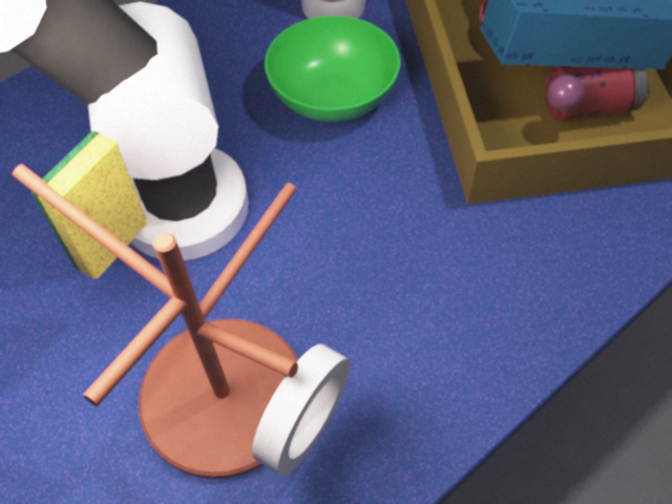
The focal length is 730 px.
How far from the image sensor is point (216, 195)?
79.9 cm

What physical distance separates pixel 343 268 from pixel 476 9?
0.45 meters

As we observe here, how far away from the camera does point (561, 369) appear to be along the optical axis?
0.72m

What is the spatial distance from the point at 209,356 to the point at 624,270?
1.475 feet

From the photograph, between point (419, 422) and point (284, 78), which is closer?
point (419, 422)

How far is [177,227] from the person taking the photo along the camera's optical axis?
77.7 centimetres

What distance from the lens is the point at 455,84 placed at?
2.723 feet

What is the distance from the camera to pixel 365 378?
28.24 inches

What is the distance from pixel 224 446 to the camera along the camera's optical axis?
668 mm

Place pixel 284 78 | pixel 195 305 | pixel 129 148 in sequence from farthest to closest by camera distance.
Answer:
1. pixel 284 78
2. pixel 129 148
3. pixel 195 305

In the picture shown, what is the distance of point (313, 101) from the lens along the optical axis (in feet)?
3.01

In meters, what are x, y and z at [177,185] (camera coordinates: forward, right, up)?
(0.734, -0.158, 0.067)

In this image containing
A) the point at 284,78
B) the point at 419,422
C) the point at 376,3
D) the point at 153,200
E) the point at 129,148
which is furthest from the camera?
the point at 376,3

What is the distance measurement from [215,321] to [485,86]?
45.9cm

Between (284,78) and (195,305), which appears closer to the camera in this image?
(195,305)

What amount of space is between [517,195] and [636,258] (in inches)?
5.68

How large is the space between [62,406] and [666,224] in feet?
2.18

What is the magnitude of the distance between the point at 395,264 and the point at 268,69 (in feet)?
0.94

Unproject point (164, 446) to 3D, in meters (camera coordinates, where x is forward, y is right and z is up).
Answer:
(0.669, -0.157, -0.178)

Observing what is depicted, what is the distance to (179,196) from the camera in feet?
2.46

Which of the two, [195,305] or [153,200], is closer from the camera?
[195,305]

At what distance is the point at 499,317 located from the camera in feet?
2.46

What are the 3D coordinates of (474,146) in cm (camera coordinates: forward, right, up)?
(77.9, 14.7, 11.2)
